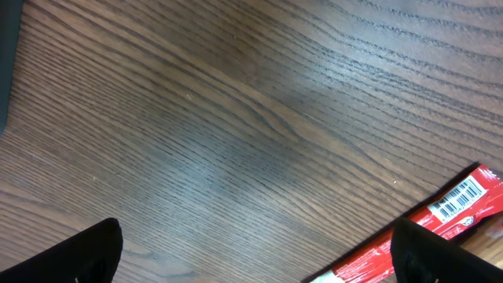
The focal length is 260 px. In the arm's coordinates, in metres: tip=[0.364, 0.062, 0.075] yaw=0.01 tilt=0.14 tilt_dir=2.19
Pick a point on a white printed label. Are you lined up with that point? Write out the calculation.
White printed label: at (465, 193)
Where the gripper would land: (261, 151)
Gap right in the image ≈ 0.134 m
Gap up in the image ≈ -0.020 m
Image right, in the arm's axes = (cos(yaw), sin(yaw)) = (cos(0.01), sin(0.01)) = (1.000, 0.010)
Image up, in the arm's axes = (-sin(yaw), cos(yaw)) = (-0.010, 1.000)
Move = gap right * image right + gap up * image up = 0.134 * (1.000, 0.010) + (-0.020) * (-0.010, 1.000) = (0.134, -0.019) m
New position = tip + move = (0.364, 0.062) + (0.134, -0.019) = (0.498, 0.043) m
Distance to move = sqrt(0.134^2 + (-0.019)^2) = 0.135 m
Lined up (within 0.02 m)? 0.135 >= 0.02, so no
